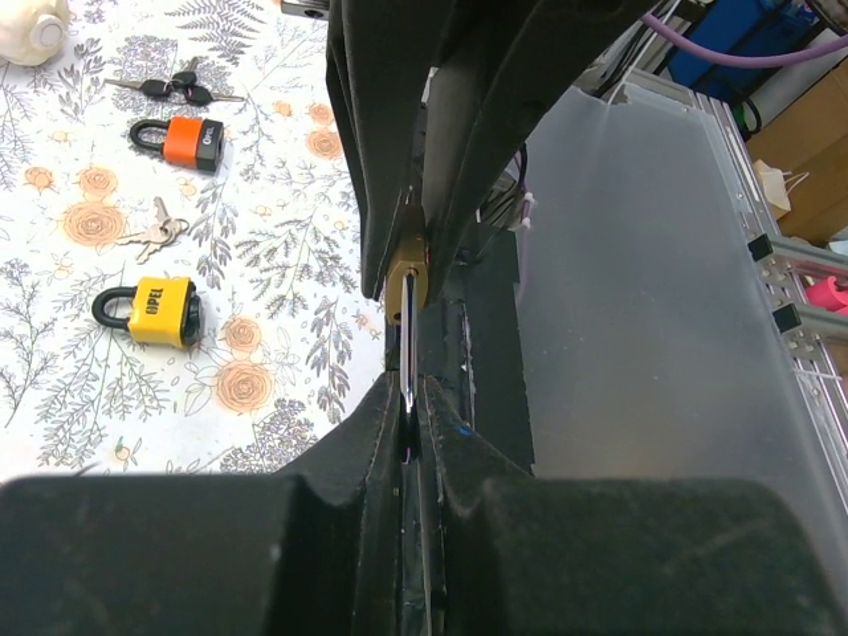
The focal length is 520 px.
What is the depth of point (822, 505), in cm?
53.9
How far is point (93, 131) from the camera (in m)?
0.428
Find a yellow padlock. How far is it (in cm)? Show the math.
Pixel: (166, 317)
Edges: (91, 310), (201, 313)
Size in the image = sqrt((201 - 91)^2 + (313 - 310)^2) = 110 px
Physical size: about 7.2 cm
Distance = focal length * physical size / size in the image = 520 * 7.2 / 110 = 34.0 cm
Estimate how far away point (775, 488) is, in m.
0.529
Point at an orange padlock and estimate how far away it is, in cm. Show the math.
Pixel: (192, 145)
Edges: (130, 138), (221, 147)
Size in the image = sqrt((221 - 130)^2 + (147 - 138)^2) = 91 px
Physical size: about 7.4 cm
Distance = focal length * physical size / size in the image = 520 * 7.4 / 91 = 42.3 cm
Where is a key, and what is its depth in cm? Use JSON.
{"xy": [199, 96], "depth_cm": 47.6}
